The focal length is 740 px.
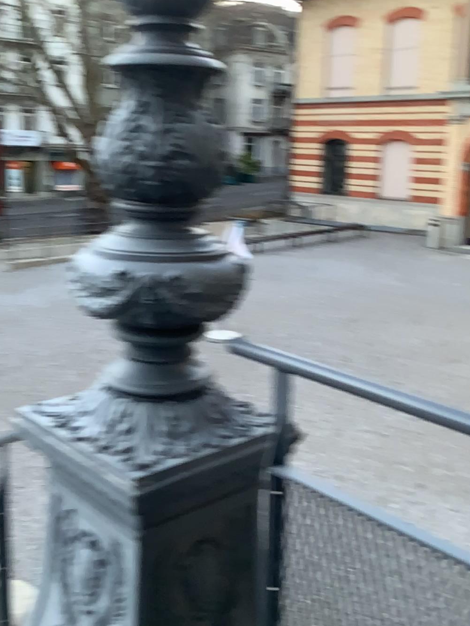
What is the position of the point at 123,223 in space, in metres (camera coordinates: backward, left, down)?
(-1.53, 0.23, -0.19)

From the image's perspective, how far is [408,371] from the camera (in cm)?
130

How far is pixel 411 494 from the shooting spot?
1.26 meters

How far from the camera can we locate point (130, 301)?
1.46 metres

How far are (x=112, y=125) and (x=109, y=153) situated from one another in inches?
2.5

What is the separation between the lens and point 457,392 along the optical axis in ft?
3.90

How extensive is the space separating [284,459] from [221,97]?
0.73 meters

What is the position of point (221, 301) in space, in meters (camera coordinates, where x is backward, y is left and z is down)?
(-1.51, 0.03, -0.02)

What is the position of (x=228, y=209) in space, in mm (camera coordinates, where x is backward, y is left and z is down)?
(-1596, 14, -224)

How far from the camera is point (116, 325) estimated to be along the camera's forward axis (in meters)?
1.53

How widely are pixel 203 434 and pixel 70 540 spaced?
41 centimetres

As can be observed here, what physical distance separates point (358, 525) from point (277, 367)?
1.03ft

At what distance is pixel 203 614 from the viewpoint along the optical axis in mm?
1666

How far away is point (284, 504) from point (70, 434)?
0.47 meters

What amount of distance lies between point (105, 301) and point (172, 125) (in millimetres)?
375

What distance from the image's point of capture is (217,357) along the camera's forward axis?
1619 mm

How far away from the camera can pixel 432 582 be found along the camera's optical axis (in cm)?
120

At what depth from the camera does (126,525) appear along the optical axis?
1486 mm
